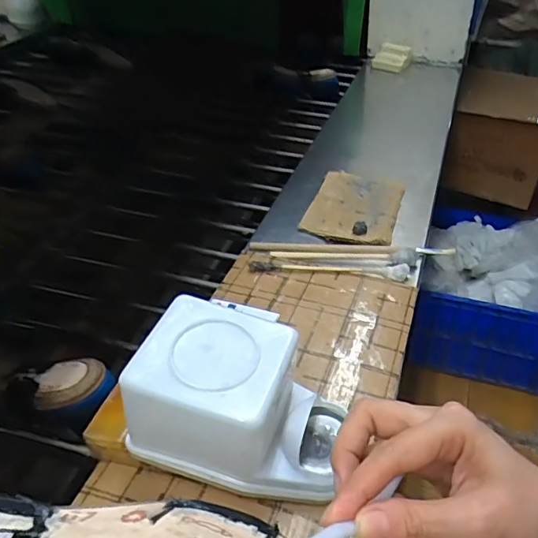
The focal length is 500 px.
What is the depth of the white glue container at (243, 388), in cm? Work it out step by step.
Edge pixels: (124, 410), (344, 410)
Actual span ≈ 18.0 cm
Span in pixels = 344 − 124 = 220 px
Distance = focal length × actual span / span in pixels = 500 × 18.0 / 220 = 40.9 cm
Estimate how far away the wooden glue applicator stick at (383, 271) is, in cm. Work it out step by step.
Edge pixels: (251, 270), (410, 273)
Actual span ≈ 20.0 cm
Span in pixels = √((410 − 251)² + (273 − 270)²) = 159 px
Distance = focal length × actual span / span in pixels = 500 × 20.0 / 159 = 62.9 cm
